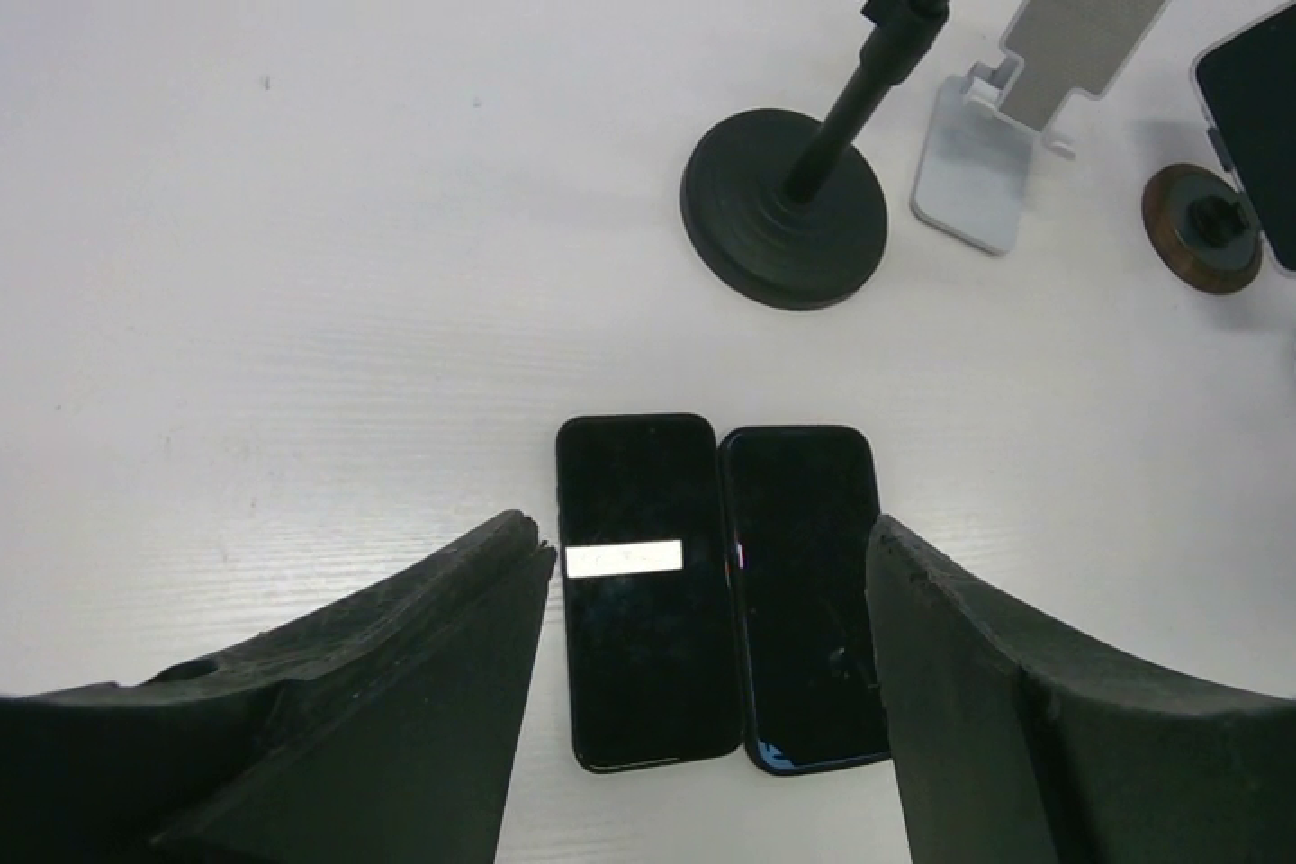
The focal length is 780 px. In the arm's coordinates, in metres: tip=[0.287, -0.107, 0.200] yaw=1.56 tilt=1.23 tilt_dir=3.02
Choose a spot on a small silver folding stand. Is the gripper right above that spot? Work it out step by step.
Small silver folding stand: at (1073, 36)
Going straight down, the gripper lands at: (586, 621)
Error right in the image ≈ 0.217 m
Error up in the image ≈ 0.288 m
Image right, in the arm's axes = (cos(yaw), sin(yaw)) = (cos(1.56), sin(1.56)) = (0.011, 1.000)
Image up, in the arm's axes = (-sin(yaw), cos(yaw)) = (-1.000, 0.011)
Move = error right * image right + error up * image up = 0.217 * (0.011, 1.000) + 0.288 * (-1.000, 0.011) = (-0.286, 0.220) m
New position = tip + move = (0.287, -0.107) + (-0.286, 0.220) = (0.001, 0.113) m
Distance to move = sqrt((-0.286)^2 + 0.220^2) = 0.361 m
Lined up (within 0.02 m)? 0.361 >= 0.02, so no
